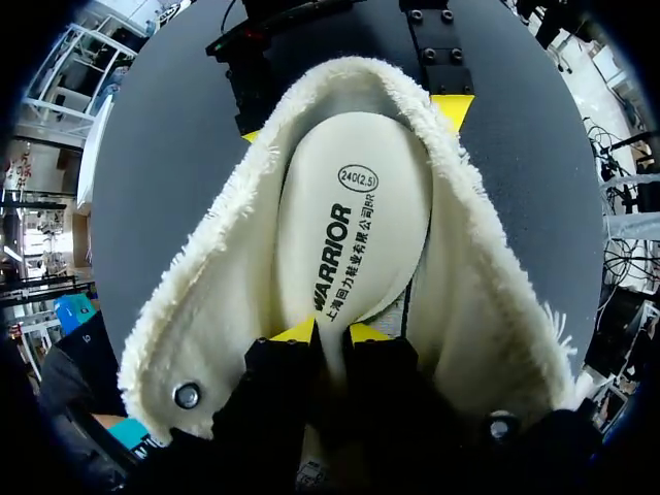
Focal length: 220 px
[request] Looking at this photo, what's the depth of the spot at pixel [396, 289] (cm)?
[reply] about 9.7 centimetres
[request] how far the spot at pixel [517, 198] from the spot at pixel [396, 289]
Report lengths in cm.
[reply] about 9.9 centimetres
[request] Who's farther from the camera here, the spot at pixel [378, 136] or the spot at pixel [178, 114]?
[reply] the spot at pixel [178, 114]
